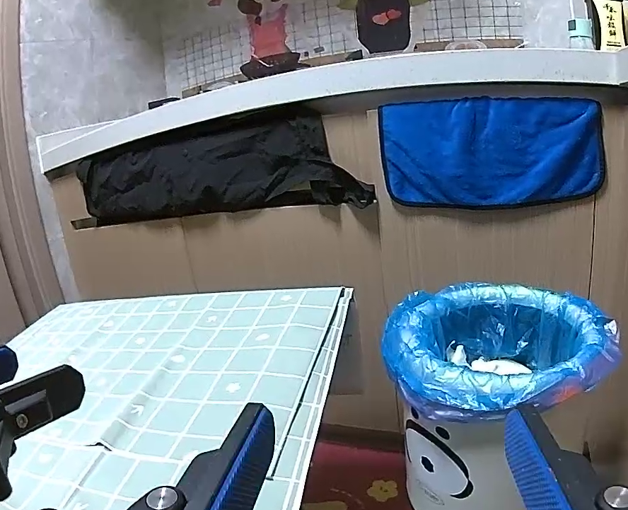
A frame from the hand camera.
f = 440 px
[request] I'm trying to tell which is farther from the camera, pixel (101,58) or pixel (427,327).
[reply] Pixel (101,58)
[request] Looking at this photo, is pixel (213,373) farther from the camera than pixel (249,35)? Return a boolean.
[reply] False
[request] How far from the camera would you say pixel (374,101) is?
[reply] Around 26.5 inches
[request] Pixel (53,291) is how far from the camera?
[reply] Around 43.1 inches
